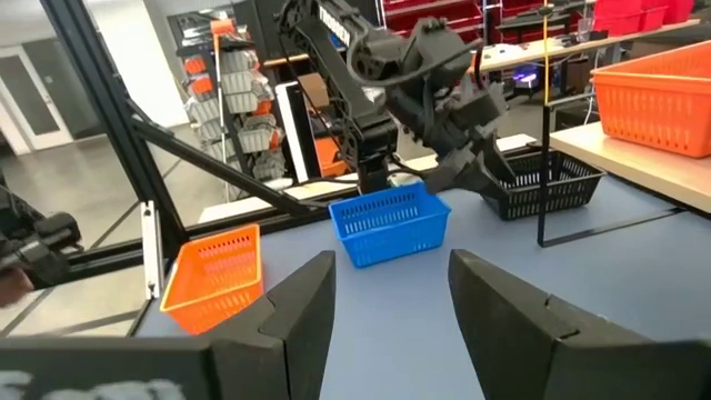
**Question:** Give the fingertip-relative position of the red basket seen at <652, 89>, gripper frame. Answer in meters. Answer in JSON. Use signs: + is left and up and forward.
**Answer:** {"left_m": -0.224, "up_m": 0.040, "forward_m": 0.200}

